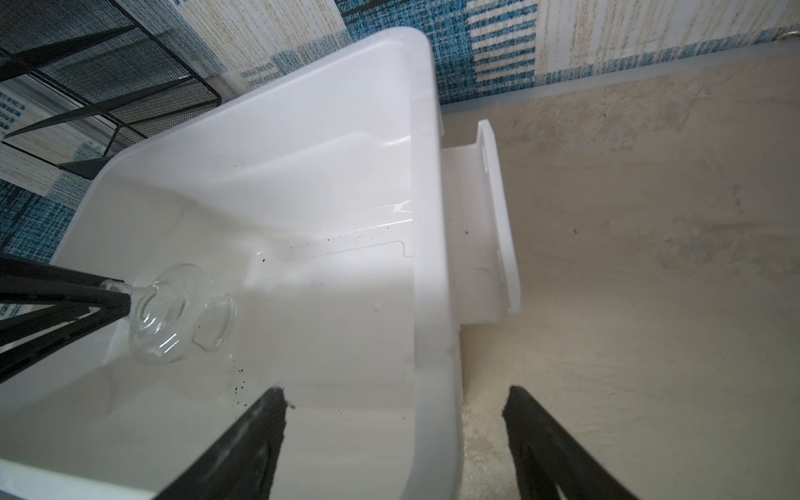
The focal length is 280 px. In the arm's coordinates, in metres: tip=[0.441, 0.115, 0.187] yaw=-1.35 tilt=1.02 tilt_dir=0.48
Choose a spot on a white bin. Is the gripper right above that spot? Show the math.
White bin: at (306, 191)
Where the gripper would land: (470, 408)
Error right in the picture: about -0.124 m
Error up in the picture: about 0.178 m
Picture right, in the arm's axes = (cos(yaw), sin(yaw)) = (cos(-1.35), sin(-1.35)) = (0.219, -0.976)
Picture up, in the arm's axes = (-sin(yaw), cos(yaw)) = (0.976, 0.219)
Move = error right * picture right + error up * picture up = -0.124 * (0.219, -0.976) + 0.178 * (0.976, 0.219) = (0.147, 0.160) m
Goal = tip + move = (0.441, 0.115) + (0.147, 0.160) = (0.588, 0.275) m
Distance to move = sqrt(0.147^2 + 0.160^2) = 0.217 m
Lined up (within 0.02 m)? 0.217 >= 0.02, so no
